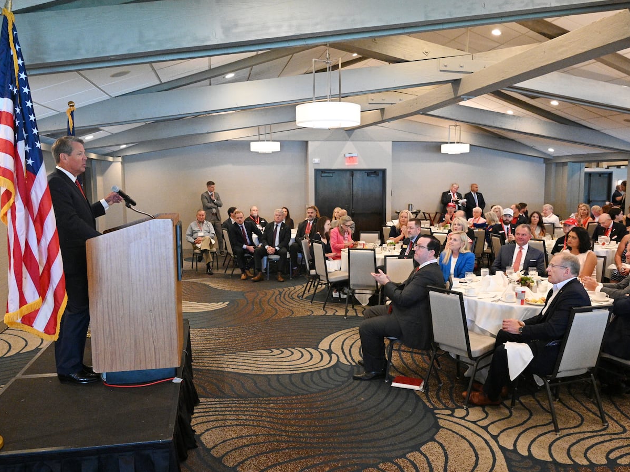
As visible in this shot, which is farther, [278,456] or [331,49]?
[331,49]

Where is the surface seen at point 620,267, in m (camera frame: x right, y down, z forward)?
(3.85, 0.39, 6.47)

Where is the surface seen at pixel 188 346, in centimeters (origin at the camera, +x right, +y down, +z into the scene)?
(-110, 96, 443)

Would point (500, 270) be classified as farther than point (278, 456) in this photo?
Yes

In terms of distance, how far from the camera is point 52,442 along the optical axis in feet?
8.83

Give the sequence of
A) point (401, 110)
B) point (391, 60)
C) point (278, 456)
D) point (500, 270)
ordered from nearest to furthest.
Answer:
point (278, 456), point (500, 270), point (391, 60), point (401, 110)

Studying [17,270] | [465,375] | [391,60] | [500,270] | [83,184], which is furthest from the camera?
[83,184]

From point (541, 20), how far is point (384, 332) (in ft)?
17.3

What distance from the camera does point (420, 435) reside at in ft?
12.4

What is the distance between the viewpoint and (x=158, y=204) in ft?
47.6

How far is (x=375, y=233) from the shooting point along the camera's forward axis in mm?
9718

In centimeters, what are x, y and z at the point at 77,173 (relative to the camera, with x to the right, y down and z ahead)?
(-152, -40, 329)

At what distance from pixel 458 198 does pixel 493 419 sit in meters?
11.8

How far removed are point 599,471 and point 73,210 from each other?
12.3 feet

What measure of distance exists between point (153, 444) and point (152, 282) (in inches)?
37.3

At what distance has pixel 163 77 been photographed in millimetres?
6287

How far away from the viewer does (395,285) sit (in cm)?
479

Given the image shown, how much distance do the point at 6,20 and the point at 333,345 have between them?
440 centimetres

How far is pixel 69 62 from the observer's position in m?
3.51

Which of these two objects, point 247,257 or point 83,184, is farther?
point 83,184

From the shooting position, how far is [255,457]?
11.4 feet

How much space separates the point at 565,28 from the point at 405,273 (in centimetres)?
427

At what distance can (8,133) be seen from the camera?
2.68m
